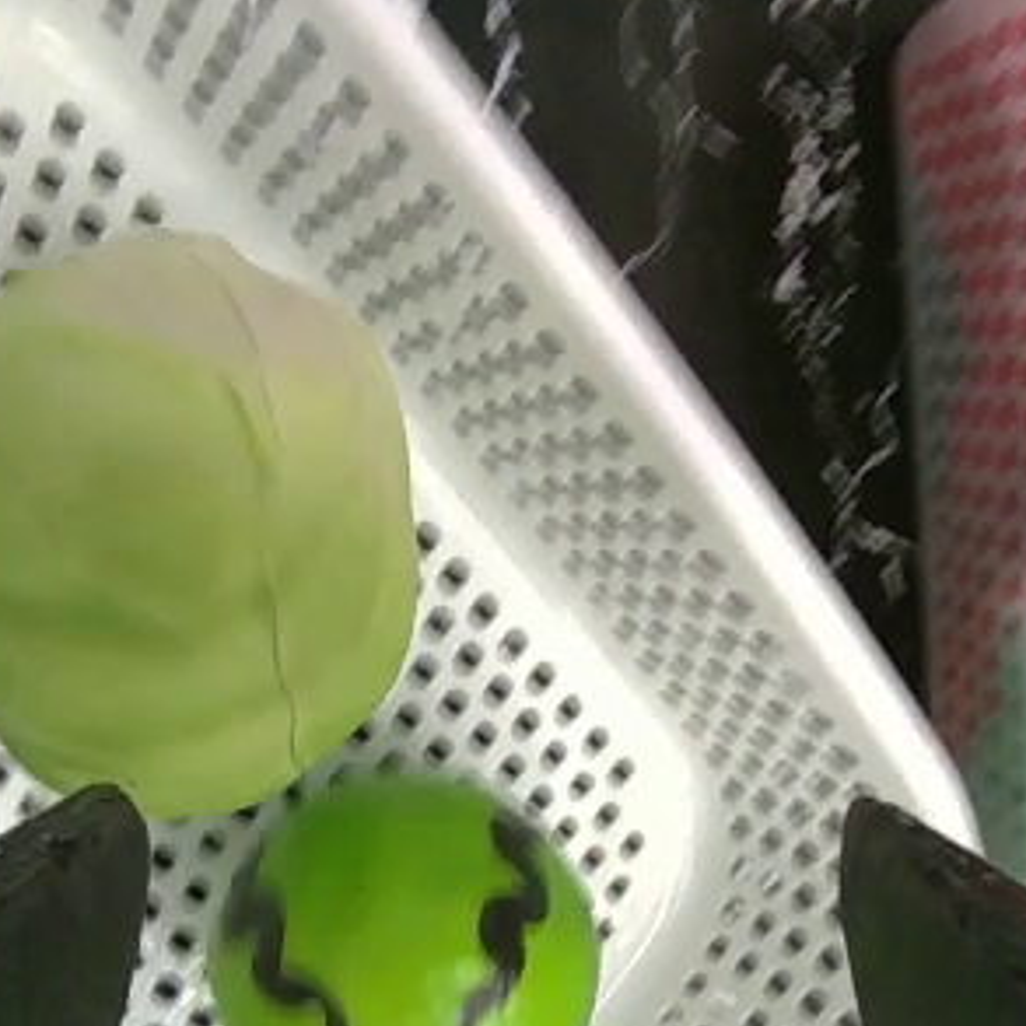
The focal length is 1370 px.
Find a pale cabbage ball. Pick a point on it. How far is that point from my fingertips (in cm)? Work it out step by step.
Where the fingertips would meet: at (498, 824), depth ≈ 14.9 cm
Pale cabbage ball: at (169, 527), depth ≈ 22.0 cm
Forward = object depth - fingertip depth = 22.0 - 14.9 = 7.1 cm
Right of the fingertips ≈ -5.4 cm
Down from the fingertips ≈ -3.9 cm
Distance = √(forward² + right² + down²) = √(7.1² + (-5.4)² + (-3.9)²) = 9.7 cm
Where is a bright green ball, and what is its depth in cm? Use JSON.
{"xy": [411, 961], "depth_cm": 27.0}
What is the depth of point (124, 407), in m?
0.22
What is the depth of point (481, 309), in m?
0.27
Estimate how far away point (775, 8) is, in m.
0.35
